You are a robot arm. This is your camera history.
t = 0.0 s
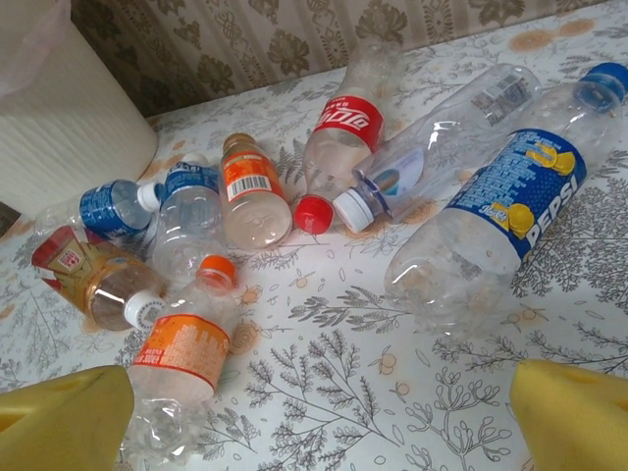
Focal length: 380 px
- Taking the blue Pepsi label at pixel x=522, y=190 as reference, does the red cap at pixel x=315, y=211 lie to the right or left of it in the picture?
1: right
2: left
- 2: left
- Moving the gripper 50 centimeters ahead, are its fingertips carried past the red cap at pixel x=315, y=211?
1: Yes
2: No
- 1: Yes
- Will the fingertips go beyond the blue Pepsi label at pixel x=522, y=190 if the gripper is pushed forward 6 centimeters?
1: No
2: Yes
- 1: No
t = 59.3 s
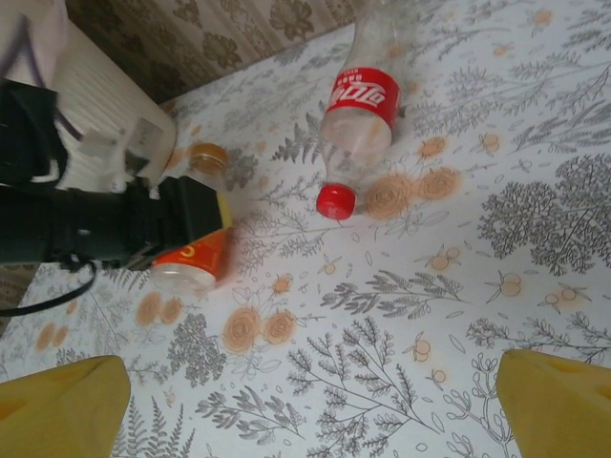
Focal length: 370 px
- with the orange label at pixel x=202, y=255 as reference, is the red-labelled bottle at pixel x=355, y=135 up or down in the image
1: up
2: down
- 1: up
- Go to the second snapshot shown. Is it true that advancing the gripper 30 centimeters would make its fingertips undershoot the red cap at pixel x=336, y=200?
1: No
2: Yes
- 1: No
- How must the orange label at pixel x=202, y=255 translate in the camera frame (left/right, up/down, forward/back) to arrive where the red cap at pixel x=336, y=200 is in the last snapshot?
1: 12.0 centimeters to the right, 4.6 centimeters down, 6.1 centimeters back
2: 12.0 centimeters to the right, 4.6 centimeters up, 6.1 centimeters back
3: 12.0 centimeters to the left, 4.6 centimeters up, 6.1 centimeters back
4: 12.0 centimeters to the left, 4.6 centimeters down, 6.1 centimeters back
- 2: 12.0 centimeters to the right, 4.6 centimeters up, 6.1 centimeters back
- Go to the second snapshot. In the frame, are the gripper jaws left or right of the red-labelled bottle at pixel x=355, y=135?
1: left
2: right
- 1: left
